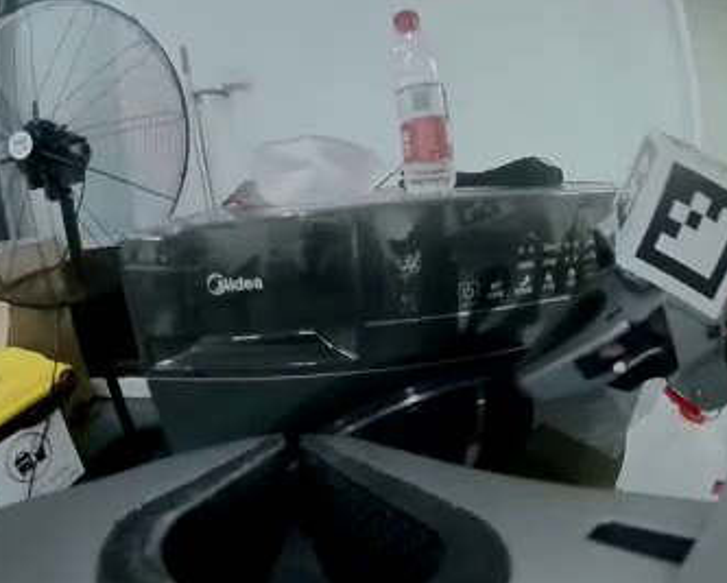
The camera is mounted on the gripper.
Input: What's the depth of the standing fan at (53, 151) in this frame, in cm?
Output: Estimated at 51.9 cm.
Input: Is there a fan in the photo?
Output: Yes, there is a fan on the left side.
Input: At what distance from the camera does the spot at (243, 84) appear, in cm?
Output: Roughly 81.1 cm from the viewpoint.
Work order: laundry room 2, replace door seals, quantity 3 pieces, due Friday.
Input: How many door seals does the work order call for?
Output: 3 pieces
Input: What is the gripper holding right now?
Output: Nothing
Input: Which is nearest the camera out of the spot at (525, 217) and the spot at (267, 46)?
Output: Pretty sure it's the spot at (525, 217).
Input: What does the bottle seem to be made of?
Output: Clear plastic
